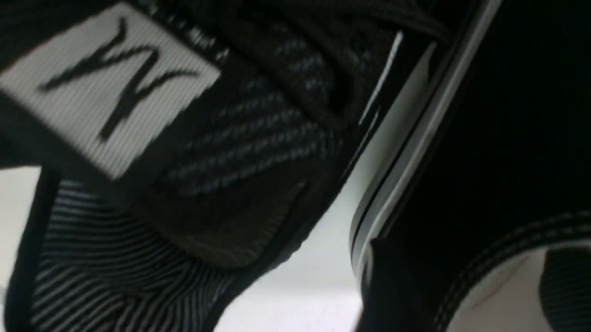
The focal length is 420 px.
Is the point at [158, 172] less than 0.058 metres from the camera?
Nope
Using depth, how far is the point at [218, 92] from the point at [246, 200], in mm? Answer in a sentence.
Taking depth into account, the point at [218, 92] and the point at [246, 200] are 22 millimetres apart.
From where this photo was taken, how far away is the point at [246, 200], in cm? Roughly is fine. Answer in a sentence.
From where the picture was taken, the point at [246, 200] is about 8 centimetres away.
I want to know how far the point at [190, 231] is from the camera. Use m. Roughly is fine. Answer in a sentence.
The range from the camera to the point at [190, 231] is 0.08 metres.
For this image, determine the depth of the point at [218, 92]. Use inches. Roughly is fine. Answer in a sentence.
Looking through the camera, the point at [218, 92] is about 3 inches away.
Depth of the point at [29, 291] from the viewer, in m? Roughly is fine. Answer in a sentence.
Looking through the camera, the point at [29, 291] is about 0.13 metres away.
